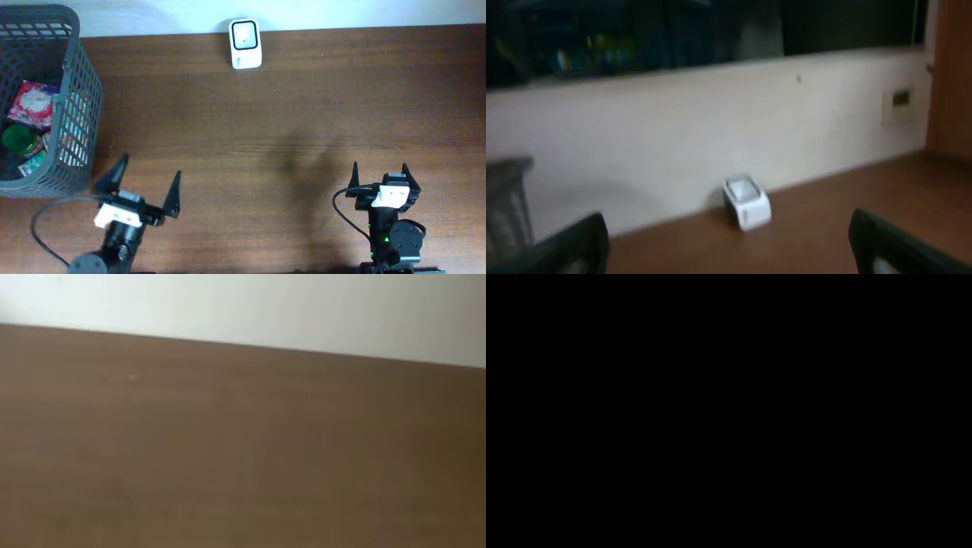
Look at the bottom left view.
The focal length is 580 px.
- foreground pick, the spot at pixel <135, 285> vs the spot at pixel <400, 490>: the spot at pixel <400, 490>
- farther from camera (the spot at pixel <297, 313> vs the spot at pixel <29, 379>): the spot at pixel <297, 313>
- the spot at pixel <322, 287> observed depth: 25 in
